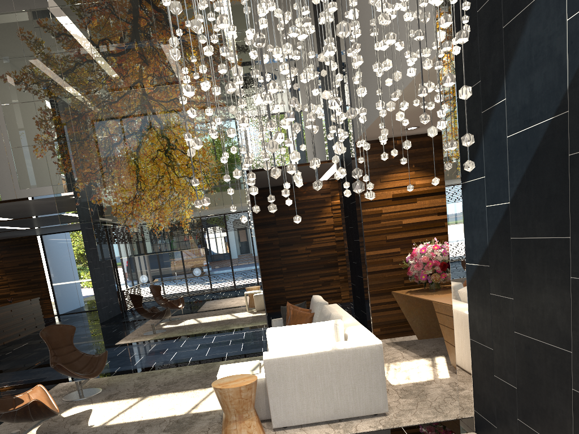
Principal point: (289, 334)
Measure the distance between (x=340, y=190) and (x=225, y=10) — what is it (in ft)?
10.1

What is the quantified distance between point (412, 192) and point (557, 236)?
468 centimetres

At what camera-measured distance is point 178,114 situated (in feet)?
22.6

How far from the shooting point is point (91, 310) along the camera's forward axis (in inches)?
678

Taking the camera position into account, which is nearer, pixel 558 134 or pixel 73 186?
pixel 558 134

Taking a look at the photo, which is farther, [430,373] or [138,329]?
[138,329]

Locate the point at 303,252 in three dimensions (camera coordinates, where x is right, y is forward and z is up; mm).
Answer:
(329, 11131, 1854)

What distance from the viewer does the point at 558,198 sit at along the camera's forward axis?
7.65 feet

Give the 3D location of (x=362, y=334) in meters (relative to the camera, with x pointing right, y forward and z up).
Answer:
(0.67, 4.51, 0.00)

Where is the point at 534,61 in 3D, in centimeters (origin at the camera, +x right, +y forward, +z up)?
(119, 238, 133)

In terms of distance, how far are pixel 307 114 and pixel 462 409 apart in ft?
9.22

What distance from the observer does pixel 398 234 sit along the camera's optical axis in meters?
6.92

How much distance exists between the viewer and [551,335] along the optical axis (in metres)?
2.54

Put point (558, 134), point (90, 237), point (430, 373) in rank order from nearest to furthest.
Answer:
point (558, 134) < point (430, 373) < point (90, 237)

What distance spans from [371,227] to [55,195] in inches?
179

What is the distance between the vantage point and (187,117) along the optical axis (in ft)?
22.6

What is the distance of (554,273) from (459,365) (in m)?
1.55

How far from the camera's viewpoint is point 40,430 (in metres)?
5.08

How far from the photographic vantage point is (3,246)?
16350mm

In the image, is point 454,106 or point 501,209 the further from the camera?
point 454,106

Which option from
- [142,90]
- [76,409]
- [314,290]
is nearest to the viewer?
[76,409]

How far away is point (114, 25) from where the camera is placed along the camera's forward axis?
6621 mm

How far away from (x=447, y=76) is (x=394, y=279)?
542 centimetres
